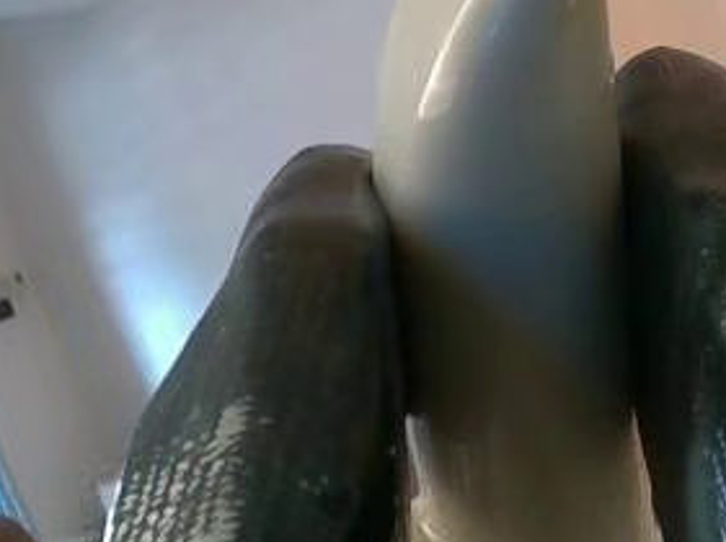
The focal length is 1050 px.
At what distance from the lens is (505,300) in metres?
0.08

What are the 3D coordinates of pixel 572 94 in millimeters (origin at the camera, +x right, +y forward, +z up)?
(15, 73, 13)

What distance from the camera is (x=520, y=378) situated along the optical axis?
0.08 metres

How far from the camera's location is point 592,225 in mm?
78

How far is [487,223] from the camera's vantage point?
0.08 metres

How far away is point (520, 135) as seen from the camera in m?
0.07

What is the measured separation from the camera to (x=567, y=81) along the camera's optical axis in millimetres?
73

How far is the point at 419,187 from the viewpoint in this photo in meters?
0.08

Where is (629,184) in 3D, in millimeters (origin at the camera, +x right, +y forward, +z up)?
(20, 80, 7)

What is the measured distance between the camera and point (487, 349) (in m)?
0.08

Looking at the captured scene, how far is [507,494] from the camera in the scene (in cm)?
9.1

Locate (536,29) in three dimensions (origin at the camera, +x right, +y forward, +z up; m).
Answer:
(0.012, 0.070, 0.017)
